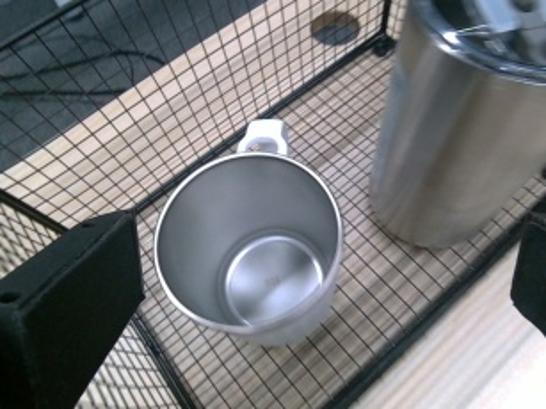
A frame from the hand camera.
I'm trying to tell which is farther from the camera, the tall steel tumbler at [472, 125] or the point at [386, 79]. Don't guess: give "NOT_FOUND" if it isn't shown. The point at [386, 79].
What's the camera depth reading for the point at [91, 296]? About 0.071 meters.
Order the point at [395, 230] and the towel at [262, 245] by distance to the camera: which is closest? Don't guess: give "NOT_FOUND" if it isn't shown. NOT_FOUND
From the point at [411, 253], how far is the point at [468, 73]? About 0.167 meters.
